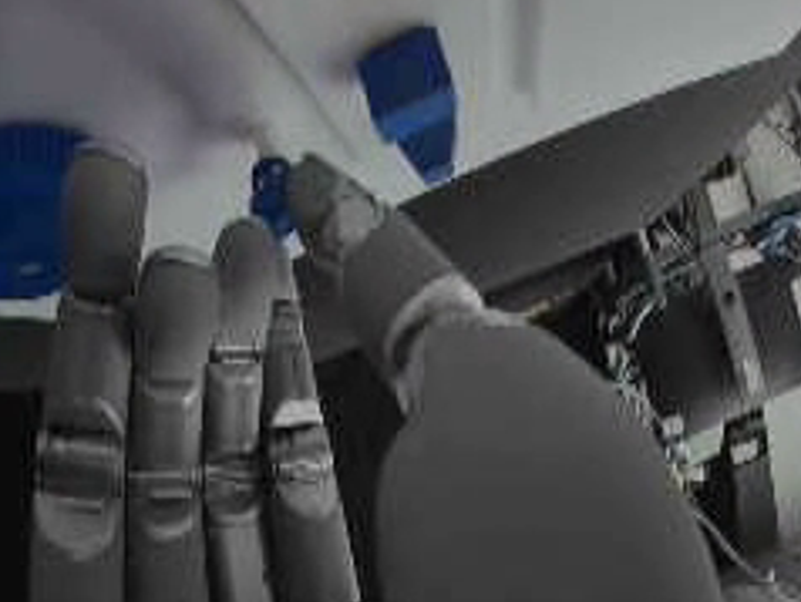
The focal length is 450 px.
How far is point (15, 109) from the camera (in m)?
0.082
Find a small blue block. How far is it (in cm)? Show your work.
Location: (412, 85)
Edges: (371, 122), (454, 94)
Size in the image = √((454 - 371)² + (122 - 94)²) = 88 px
True size ≈ 2.1 cm
Depth = focal length × true size / size in the image = 450 × 2.1 / 88 = 10.7 cm
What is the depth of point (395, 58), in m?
0.101
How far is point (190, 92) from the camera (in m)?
0.105
